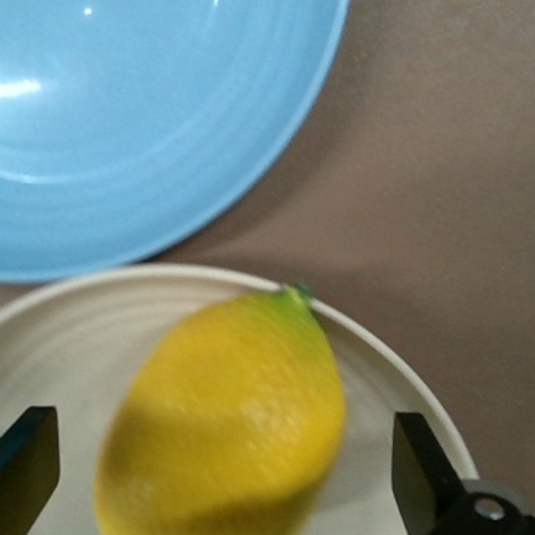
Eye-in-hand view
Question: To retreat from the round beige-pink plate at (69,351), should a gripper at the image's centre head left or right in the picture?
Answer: Right

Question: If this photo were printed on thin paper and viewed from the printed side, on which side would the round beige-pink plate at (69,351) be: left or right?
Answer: Left

